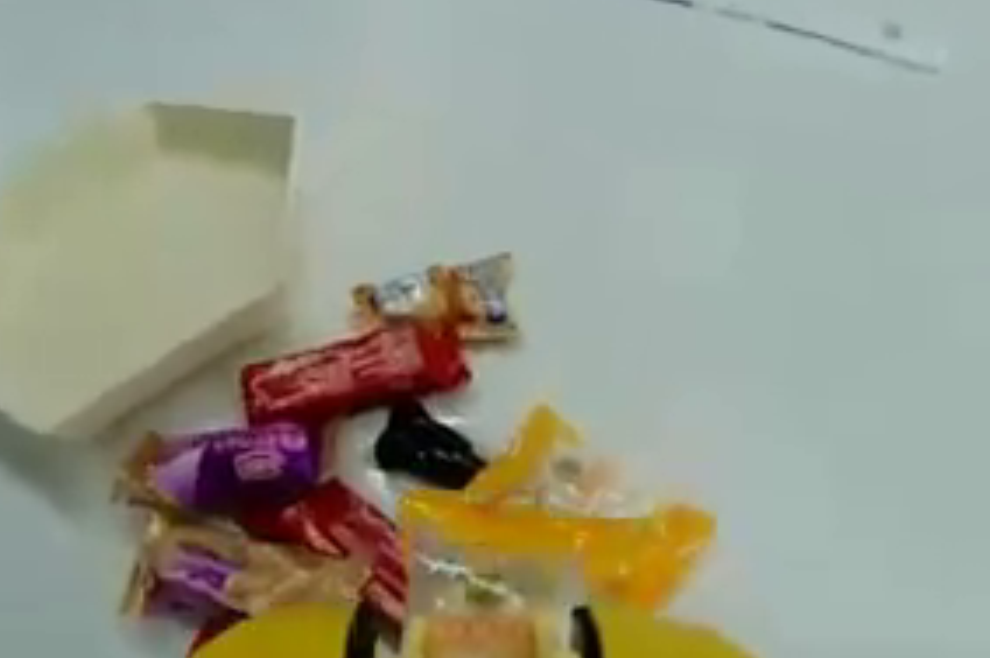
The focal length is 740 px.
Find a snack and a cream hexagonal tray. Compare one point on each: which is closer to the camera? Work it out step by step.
Snack: at (397, 362), depth ≈ 26.7 cm
Cream hexagonal tray: at (131, 257), depth ≈ 34.5 cm
Depths: 26.7 < 34.5
Answer: snack
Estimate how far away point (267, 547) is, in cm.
21.6
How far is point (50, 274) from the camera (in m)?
0.347
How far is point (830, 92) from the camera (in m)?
0.368
